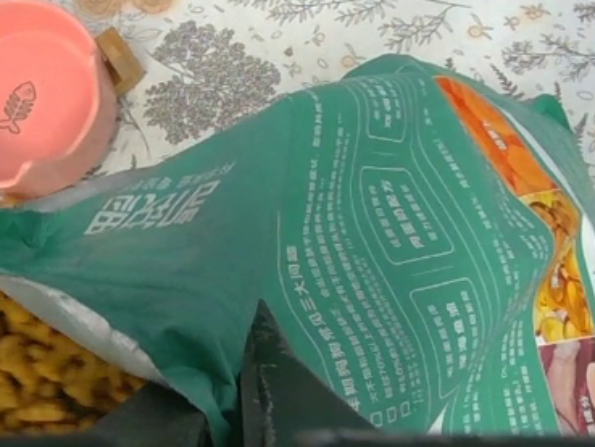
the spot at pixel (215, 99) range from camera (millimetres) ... 478
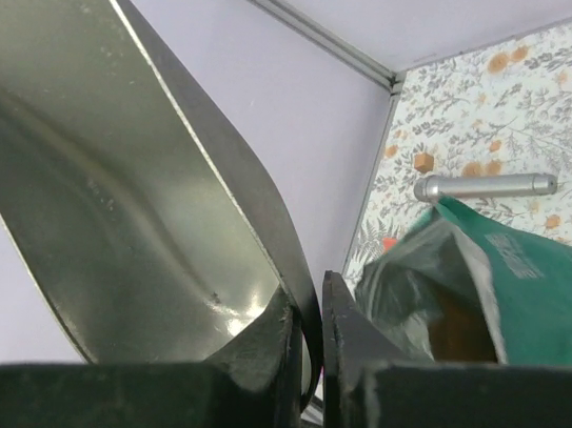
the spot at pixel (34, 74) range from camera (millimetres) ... 120
